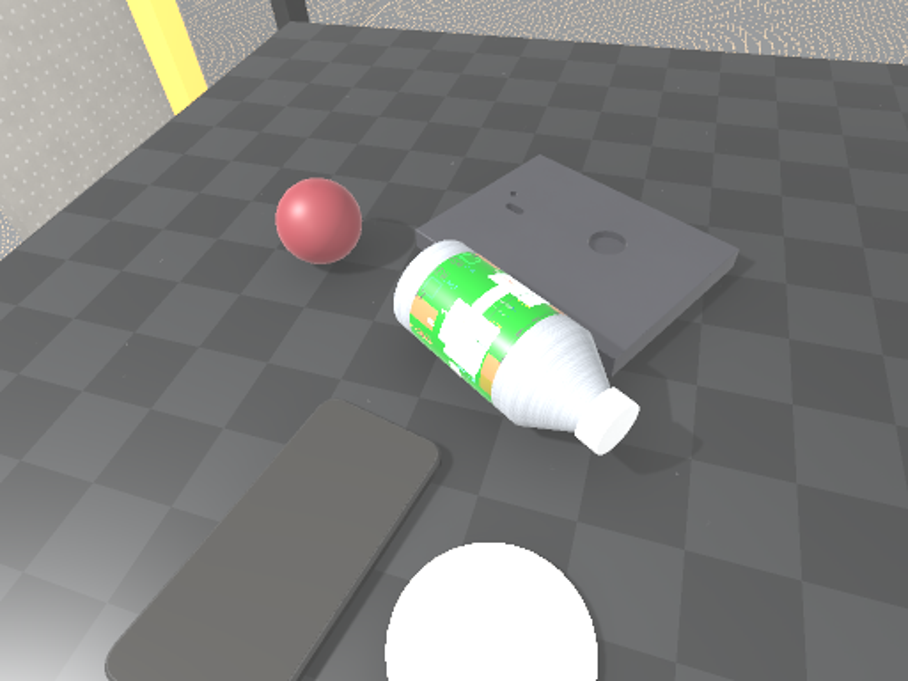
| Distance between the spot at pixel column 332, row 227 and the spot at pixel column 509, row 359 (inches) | 6.4 inches |
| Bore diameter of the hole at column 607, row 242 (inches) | 1.0 inches |
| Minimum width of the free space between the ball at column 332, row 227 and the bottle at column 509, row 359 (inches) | 3.0 inches |
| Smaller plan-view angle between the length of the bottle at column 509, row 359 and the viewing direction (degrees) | 37° |
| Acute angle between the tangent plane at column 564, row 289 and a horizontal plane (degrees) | 0° |
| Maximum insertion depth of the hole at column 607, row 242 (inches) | 0.2 inches |
